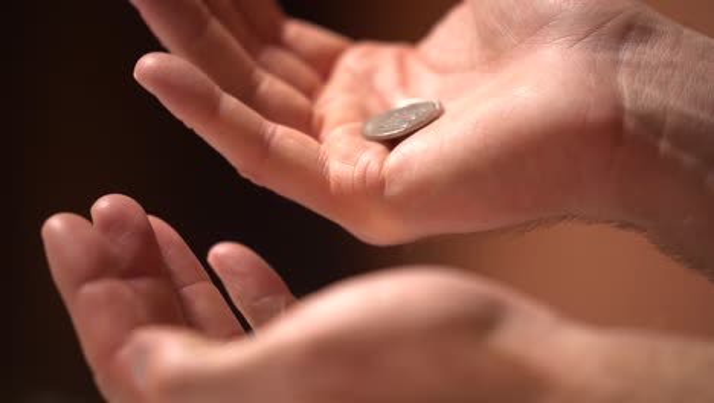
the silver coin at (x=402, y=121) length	24 millimetres
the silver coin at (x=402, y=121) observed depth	331 millimetres
